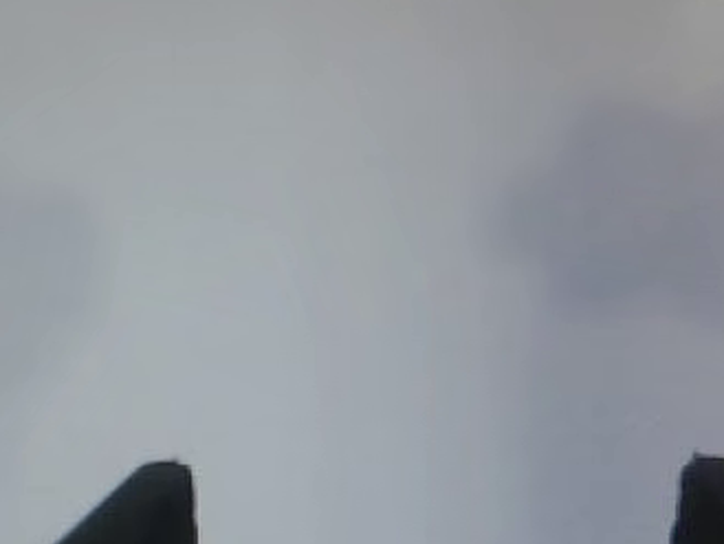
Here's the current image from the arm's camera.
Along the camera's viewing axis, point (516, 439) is 33.6 centimetres out.
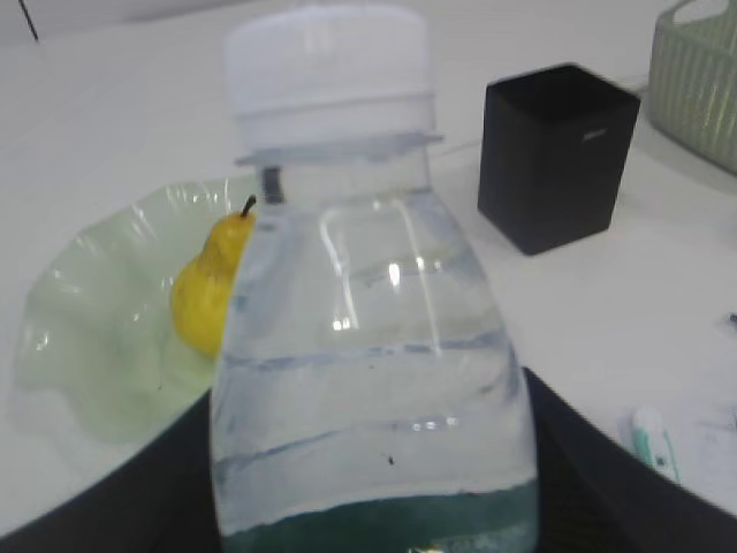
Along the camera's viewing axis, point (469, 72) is 66.1 centimetres out.
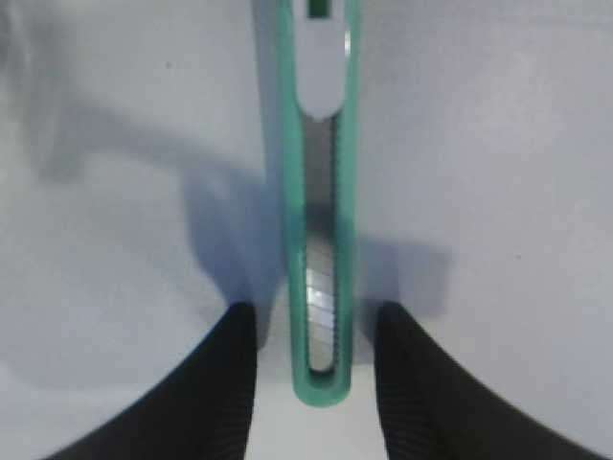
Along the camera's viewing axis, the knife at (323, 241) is 10.3 centimetres out.
